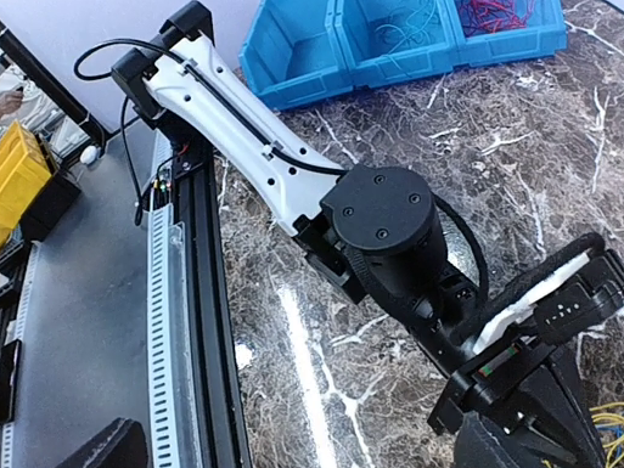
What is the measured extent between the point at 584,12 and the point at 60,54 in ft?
3.192

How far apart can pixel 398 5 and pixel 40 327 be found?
848 mm

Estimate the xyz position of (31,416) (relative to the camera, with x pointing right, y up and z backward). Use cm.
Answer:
(-44.2, -29.0, -51.2)

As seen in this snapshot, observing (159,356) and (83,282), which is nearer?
(159,356)

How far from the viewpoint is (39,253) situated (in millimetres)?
746

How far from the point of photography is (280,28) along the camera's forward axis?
2.266 feet

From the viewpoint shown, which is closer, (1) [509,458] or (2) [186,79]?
(1) [509,458]

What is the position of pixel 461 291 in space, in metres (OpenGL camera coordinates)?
(0.096, -0.037, -0.255)

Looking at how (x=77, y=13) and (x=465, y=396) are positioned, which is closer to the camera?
(x=465, y=396)

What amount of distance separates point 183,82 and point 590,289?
0.984ft

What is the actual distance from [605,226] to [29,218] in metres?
0.941

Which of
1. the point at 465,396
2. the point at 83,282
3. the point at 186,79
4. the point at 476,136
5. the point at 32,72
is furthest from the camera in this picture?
the point at 32,72

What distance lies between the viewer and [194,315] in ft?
1.605

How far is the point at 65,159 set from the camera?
925 millimetres

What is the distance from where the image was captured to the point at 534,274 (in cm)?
18.2

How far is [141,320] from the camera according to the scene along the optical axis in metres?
0.521

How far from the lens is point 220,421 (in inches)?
15.78

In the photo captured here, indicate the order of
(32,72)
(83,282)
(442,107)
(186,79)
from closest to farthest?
1. (186,79)
2. (442,107)
3. (83,282)
4. (32,72)

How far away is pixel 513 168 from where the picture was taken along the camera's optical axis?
1.378 feet

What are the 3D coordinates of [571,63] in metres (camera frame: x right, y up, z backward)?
(0.352, 0.229, -0.459)

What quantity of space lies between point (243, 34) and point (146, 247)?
19.14 inches

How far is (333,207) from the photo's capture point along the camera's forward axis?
0.242 m

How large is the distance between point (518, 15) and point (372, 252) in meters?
0.564
